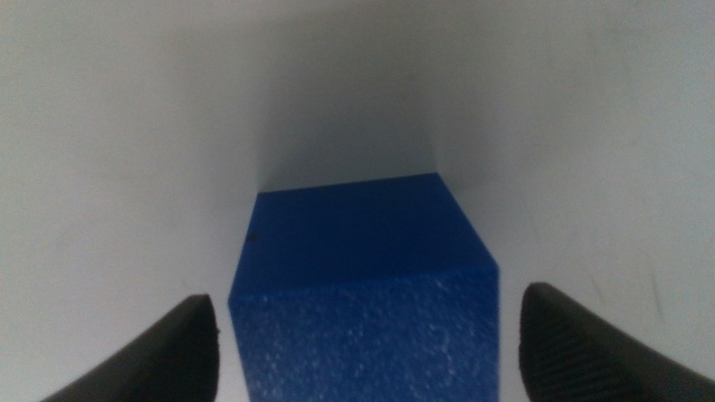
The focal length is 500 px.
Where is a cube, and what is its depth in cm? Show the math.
Position in the image: (363, 278)
Opposite edges: (232, 287), (497, 287)
Size in pixels = 497 − 232 = 265 px
Real size ≈ 4.6 cm
Depth = focal length × real size ÷ size in pixels = 500 × 4.6 ÷ 265 = 8.7 cm
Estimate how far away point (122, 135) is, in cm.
12.4
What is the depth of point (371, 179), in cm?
13.2
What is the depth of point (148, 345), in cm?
9.2
